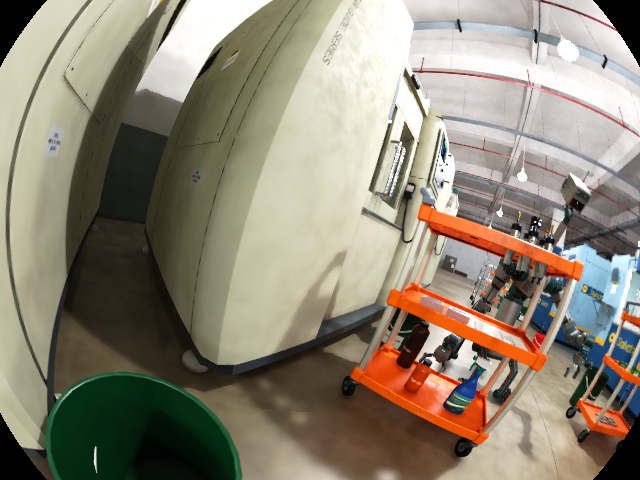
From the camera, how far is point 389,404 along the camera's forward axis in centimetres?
79.8

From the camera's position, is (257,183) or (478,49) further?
(478,49)

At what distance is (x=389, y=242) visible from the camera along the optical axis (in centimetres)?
145.5

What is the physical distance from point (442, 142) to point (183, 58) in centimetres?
302.5

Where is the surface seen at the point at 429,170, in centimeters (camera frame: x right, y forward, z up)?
(86.2, 152.0, 54.7)

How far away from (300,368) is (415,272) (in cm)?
178.6

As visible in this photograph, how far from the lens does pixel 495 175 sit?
8085 millimetres

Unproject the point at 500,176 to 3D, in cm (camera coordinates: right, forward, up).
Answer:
(890.3, 791.7, 313.2)

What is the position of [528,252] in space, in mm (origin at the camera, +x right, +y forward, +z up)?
(661, 471, -40)

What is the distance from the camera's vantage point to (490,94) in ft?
13.114

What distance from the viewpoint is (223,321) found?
527 mm

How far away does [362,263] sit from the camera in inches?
48.14

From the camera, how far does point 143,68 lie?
3.238ft

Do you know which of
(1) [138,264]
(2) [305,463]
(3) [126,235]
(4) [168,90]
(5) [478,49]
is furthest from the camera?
(5) [478,49]

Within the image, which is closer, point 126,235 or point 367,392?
point 367,392

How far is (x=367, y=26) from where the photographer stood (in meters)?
0.509

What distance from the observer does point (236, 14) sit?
173.6cm

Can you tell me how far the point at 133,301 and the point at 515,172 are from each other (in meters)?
12.500

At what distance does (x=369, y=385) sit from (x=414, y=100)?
1820 mm

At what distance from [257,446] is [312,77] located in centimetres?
108.9

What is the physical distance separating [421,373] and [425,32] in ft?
20.866

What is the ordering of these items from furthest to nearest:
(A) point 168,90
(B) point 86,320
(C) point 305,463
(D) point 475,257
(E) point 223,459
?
(D) point 475,257
(A) point 168,90
(B) point 86,320
(C) point 305,463
(E) point 223,459

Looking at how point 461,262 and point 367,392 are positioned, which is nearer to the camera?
point 367,392
